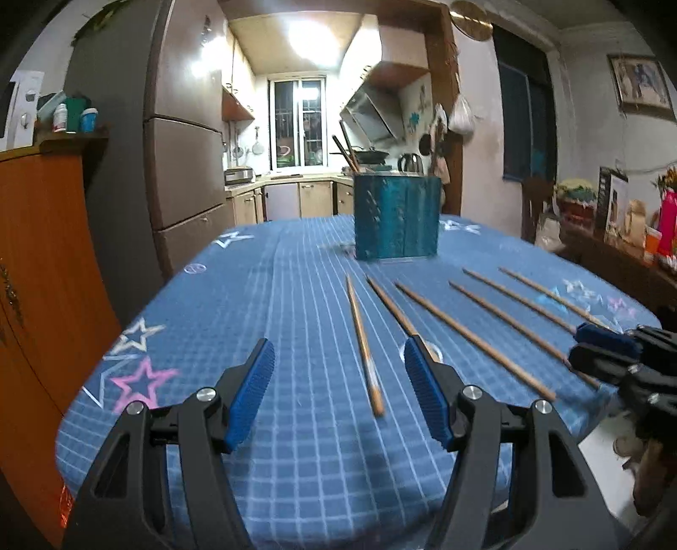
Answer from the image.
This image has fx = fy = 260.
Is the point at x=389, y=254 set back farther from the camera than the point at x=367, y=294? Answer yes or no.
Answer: Yes
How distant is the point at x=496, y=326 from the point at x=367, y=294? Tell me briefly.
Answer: roughly 155 millimeters
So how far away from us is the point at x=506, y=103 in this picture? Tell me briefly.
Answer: 1217 millimeters or so.
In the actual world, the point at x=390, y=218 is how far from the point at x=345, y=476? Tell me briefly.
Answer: Straight line: 347 millimeters.
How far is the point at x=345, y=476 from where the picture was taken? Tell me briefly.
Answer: Roughly 111 millimeters.
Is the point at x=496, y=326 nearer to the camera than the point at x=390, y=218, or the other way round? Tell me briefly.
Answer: That would be the point at x=496, y=326.
